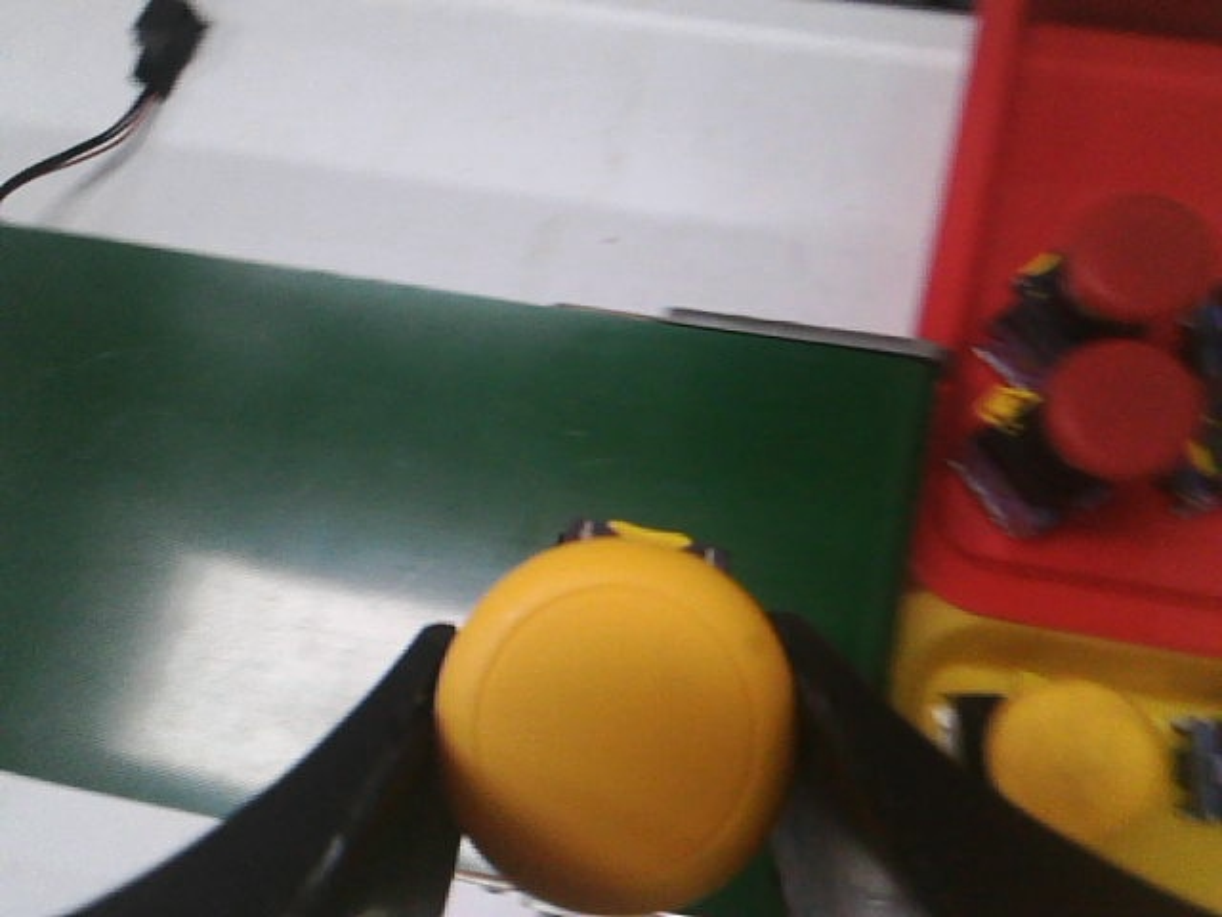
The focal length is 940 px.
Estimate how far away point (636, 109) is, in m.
0.372
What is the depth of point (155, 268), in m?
0.281
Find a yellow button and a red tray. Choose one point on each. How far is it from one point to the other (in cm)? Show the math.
Yellow button: pixel (617, 686), depth ≈ 9.2 cm
Red tray: pixel (1093, 96), depth ≈ 35.1 cm
Offset across the image ≈ 23.4 cm
Depth offset = 35.1 - 9.2 = 25.9 cm
Distance = √(offset across the image² + depth offset²) = √(23.4² + 25.9²) = 34.9 cm
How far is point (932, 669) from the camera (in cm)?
28.4
